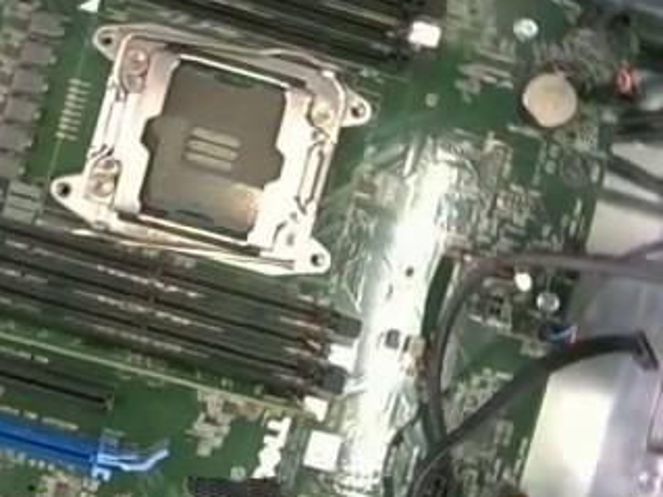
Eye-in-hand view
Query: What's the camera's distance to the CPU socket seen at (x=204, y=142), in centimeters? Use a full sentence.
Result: The CPU socket seen at (x=204, y=142) is at a depth of 28.9 cm.
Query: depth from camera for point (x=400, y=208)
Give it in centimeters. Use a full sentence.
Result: The distance between the lens and point (x=400, y=208) is 30.8 cm.
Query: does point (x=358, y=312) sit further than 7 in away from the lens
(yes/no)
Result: yes
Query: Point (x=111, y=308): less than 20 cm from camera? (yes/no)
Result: no
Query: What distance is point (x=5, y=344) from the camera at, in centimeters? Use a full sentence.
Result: Point (x=5, y=344) has a depth from the camera of 28.1 cm.
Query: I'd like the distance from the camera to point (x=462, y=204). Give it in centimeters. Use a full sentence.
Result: The estimated depth of point (x=462, y=204) from the camera is 31.2 cm.
